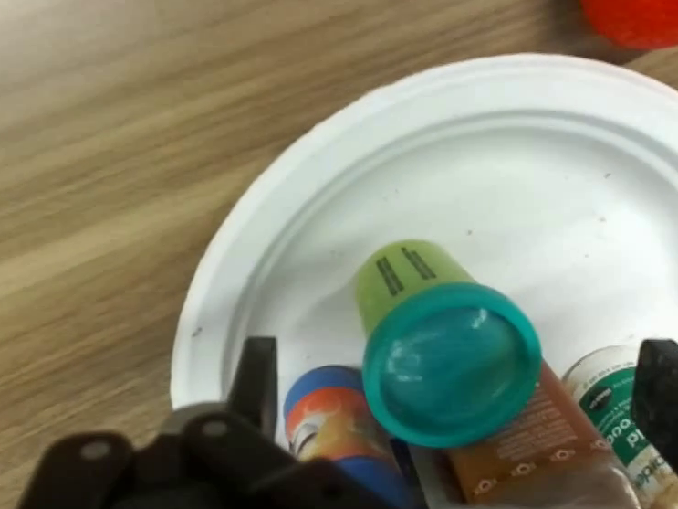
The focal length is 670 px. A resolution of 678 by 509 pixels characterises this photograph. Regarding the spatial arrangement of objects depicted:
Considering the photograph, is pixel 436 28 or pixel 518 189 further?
pixel 518 189

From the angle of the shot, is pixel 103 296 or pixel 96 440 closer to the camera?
pixel 96 440

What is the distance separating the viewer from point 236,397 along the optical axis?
12.7 centimetres

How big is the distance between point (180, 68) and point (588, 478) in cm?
16.3

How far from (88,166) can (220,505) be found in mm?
134

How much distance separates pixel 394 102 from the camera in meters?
0.191

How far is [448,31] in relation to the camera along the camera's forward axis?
0.205 meters

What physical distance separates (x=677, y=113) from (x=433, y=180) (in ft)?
0.247

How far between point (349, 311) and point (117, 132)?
97mm

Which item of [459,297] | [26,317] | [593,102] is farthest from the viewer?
[26,317]

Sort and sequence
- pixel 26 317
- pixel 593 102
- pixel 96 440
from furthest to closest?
pixel 26 317 → pixel 593 102 → pixel 96 440

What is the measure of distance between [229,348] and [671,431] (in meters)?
0.134

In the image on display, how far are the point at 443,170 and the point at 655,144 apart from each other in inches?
2.56

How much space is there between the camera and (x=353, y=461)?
0.643 ft

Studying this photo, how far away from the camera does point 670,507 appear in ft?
0.639

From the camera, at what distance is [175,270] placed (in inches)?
8.84

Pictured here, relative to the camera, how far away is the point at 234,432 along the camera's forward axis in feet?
0.370

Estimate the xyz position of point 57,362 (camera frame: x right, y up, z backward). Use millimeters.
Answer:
(-99, -38, -232)

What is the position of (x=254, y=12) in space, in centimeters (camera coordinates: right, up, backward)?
(-2.5, 7.0, -19.6)

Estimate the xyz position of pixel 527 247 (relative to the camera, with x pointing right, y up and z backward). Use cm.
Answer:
(6.6, 0.3, -23.6)

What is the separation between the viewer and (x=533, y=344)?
18.5cm

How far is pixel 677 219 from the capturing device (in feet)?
0.758

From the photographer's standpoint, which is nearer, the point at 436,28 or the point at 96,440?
the point at 96,440
